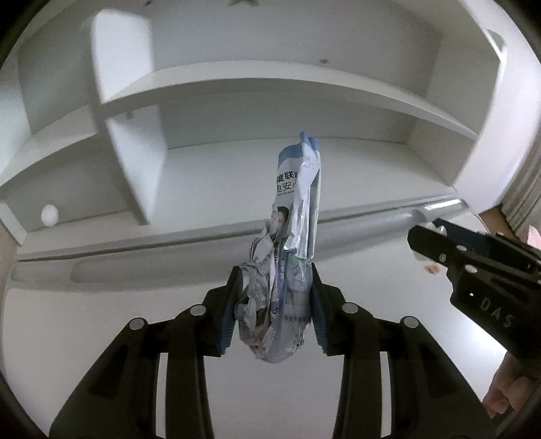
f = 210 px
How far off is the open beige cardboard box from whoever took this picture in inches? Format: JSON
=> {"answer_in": null}
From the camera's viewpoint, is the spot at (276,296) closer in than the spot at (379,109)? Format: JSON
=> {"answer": true}
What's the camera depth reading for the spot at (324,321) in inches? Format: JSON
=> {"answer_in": 3.0}
